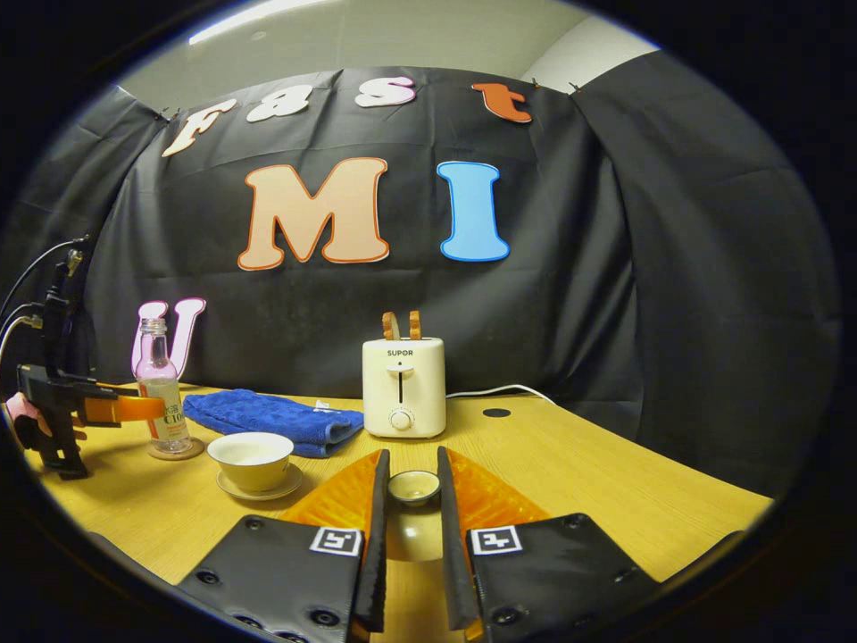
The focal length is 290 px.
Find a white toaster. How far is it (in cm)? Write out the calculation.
Pixel: (402, 363)
Edge pixels: (362, 389), (444, 387)
Apparent size = sqrt((444 - 362)^2 + (389 - 387)^2) = 82 px
True size ≈ 12.8 cm
Depth = focal length * true size / apparent size = 290 * 12.8 / 82 = 45.3 cm
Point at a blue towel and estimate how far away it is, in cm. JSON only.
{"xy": [231, 412], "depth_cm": 40.6}
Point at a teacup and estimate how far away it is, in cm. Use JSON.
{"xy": [251, 454], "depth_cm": 24.3}
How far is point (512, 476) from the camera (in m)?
0.28
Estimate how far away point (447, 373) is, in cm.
68.2
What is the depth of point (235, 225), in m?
0.63
